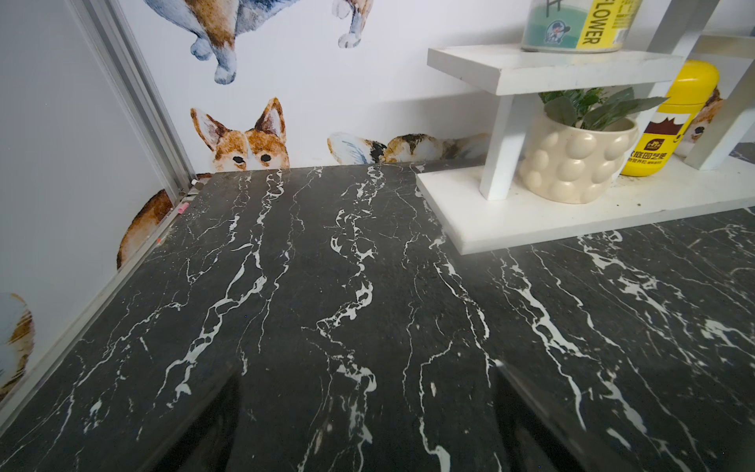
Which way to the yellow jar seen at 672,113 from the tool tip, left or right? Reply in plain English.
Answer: Easy: right.
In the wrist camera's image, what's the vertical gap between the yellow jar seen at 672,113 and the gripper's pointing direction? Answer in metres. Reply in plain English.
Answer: Target offset 0.061 meters up.
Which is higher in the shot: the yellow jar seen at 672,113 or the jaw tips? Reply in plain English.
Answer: The yellow jar seen at 672,113 is higher in the shot.
